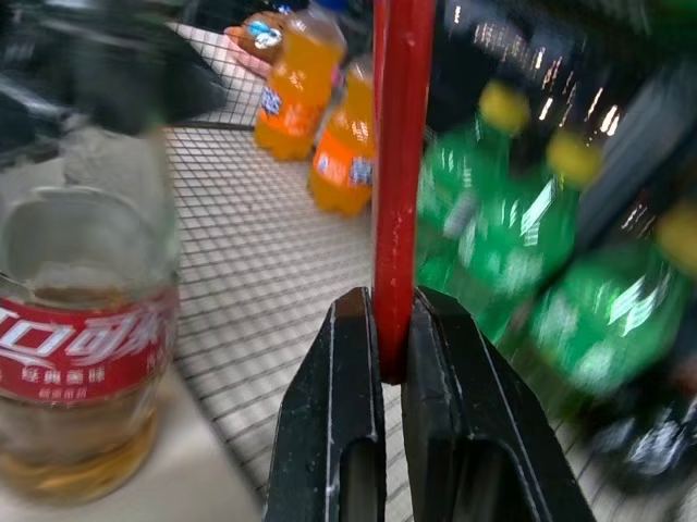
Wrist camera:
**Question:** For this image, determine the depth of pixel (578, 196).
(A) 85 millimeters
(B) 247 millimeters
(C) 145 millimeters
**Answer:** B

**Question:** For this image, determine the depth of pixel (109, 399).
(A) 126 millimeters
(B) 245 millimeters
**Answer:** A

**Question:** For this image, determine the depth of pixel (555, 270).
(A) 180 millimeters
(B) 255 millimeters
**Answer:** B

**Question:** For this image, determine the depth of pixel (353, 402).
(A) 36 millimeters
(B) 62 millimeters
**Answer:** B

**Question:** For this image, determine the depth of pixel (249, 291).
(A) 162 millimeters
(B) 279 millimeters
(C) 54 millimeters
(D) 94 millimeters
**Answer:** B

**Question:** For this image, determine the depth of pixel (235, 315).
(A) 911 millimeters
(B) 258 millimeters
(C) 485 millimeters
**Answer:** B

